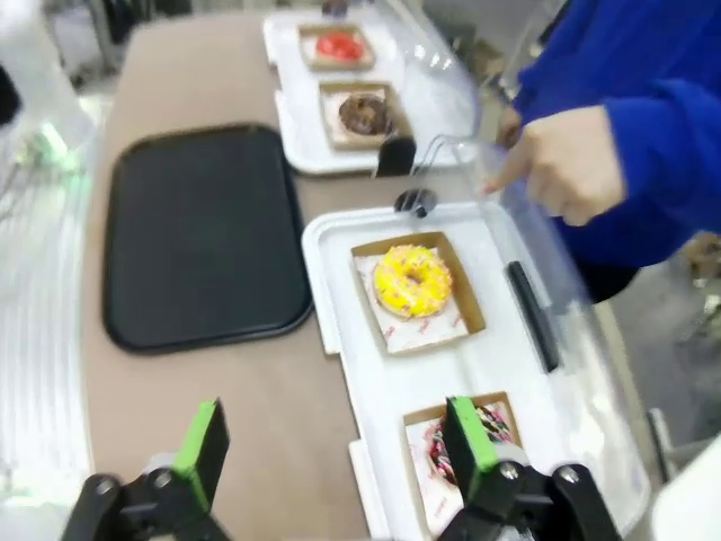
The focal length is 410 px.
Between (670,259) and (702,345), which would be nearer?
(702,345)

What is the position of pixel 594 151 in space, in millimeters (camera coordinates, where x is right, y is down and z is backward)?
(177, -97, -264)

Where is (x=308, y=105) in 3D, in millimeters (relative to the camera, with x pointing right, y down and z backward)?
(-87, -287, -630)

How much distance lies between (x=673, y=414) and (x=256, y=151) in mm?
1960

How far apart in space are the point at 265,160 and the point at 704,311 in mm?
2405

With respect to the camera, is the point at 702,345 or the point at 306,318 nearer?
the point at 306,318

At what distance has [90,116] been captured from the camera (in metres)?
0.727

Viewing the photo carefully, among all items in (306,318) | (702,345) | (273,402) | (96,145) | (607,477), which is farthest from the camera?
(702,345)

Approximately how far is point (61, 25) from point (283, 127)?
2.096 meters

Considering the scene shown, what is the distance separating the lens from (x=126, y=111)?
579mm

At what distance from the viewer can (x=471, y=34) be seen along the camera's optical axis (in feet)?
6.588

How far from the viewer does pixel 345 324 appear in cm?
46.9

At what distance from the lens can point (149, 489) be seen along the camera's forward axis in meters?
0.084

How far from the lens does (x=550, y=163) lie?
0.907ft

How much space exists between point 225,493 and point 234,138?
1.609ft

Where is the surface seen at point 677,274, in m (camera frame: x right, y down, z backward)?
(1.767, -0.024, -1.785)

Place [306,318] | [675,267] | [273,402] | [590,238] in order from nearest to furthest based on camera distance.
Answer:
[273,402]
[306,318]
[590,238]
[675,267]

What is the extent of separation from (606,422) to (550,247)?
0.181 metres

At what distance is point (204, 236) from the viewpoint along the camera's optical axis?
498 mm

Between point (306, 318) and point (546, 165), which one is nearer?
point (546, 165)

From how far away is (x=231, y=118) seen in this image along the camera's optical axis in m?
0.597

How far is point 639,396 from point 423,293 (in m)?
1.551

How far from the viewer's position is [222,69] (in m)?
0.653
